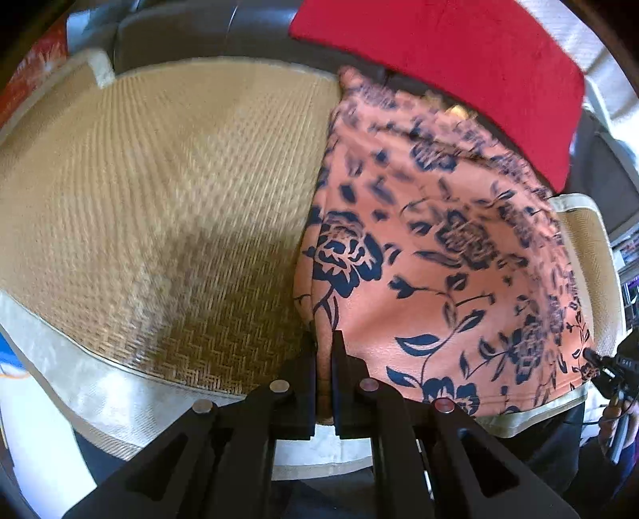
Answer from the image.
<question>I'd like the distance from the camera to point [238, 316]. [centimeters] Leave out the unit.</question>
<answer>13.6</answer>
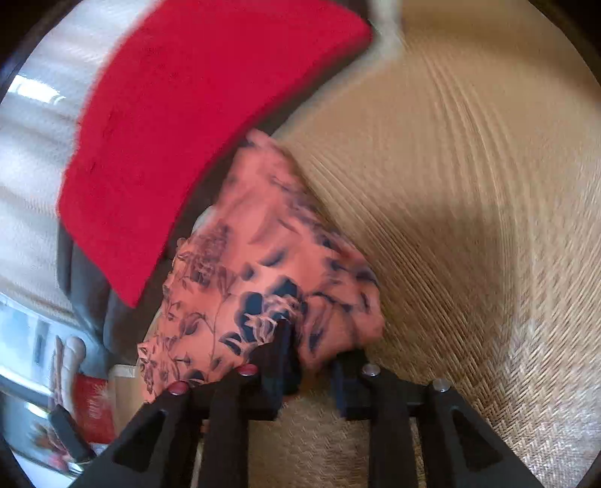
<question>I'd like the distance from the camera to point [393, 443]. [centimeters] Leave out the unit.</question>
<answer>4.3</answer>
